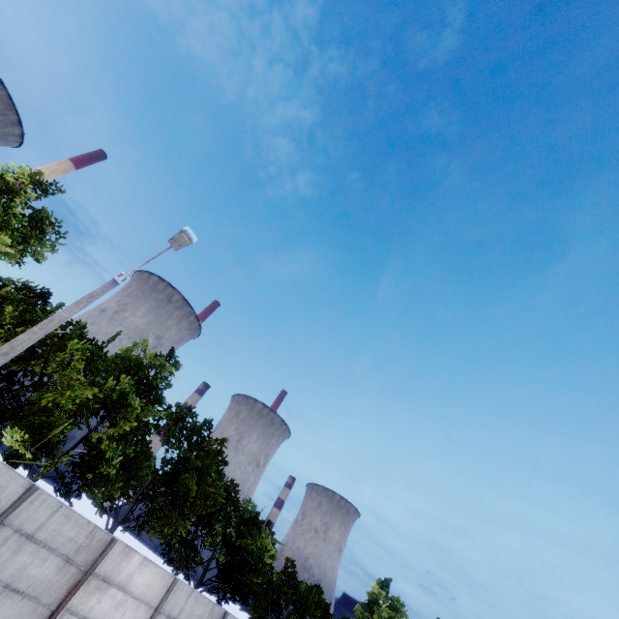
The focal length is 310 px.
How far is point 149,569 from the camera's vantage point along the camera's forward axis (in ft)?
34.5

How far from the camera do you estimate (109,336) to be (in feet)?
227

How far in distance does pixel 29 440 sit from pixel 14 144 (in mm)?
92979

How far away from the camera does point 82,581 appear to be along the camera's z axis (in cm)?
909

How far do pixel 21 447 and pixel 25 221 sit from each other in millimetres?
8444

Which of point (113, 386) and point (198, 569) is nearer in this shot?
point (113, 386)

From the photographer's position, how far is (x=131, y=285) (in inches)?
3142

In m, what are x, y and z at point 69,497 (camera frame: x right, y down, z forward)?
(-8.85, 6.92, 11.39)

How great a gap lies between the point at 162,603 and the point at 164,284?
78217 mm

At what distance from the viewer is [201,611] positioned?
1159 cm

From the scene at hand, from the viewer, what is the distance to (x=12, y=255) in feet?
38.3

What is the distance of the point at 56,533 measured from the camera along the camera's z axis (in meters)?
8.84

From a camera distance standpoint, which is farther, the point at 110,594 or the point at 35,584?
the point at 110,594

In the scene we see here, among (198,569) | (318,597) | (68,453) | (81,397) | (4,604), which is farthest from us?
(198,569)

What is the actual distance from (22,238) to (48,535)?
36.9 ft

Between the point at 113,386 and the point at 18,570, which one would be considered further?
the point at 113,386

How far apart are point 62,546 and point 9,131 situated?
93.5m

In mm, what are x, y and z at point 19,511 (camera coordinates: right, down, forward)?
(-7831, 5452, 8367)

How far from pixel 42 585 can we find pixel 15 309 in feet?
28.2

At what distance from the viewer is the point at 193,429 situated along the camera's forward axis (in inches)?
640

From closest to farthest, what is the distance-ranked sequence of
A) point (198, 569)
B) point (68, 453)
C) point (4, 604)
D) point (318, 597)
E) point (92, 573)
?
point (4, 604), point (92, 573), point (68, 453), point (318, 597), point (198, 569)

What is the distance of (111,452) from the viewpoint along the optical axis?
12.8 metres

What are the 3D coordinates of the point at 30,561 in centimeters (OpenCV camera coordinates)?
(-757, 684, 840)
